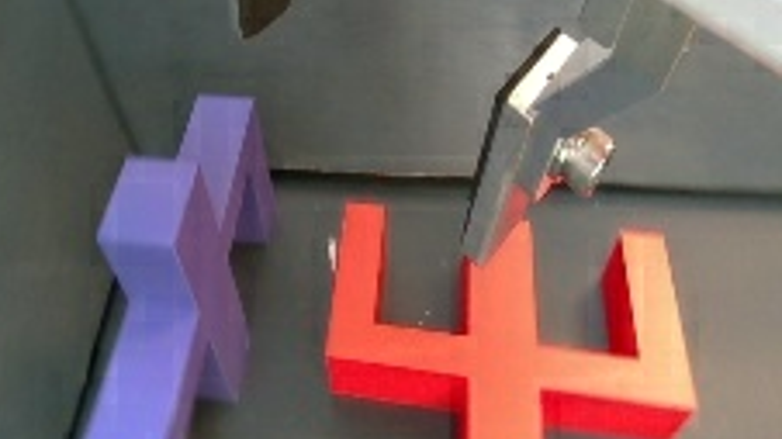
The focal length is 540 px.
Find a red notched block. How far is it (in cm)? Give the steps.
Pixel: (503, 385)
Endpoints: (326, 349), (691, 386)
Span in the image = √((691 - 326)² + (386 - 349)²) = 367 px
Real span ≈ 15.5 cm
Distance = focal length × real span / span in the image = 540 × 15.5 / 367 = 22.8 cm
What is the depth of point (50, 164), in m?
0.292
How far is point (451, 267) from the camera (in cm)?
29.7
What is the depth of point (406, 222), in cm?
31.4
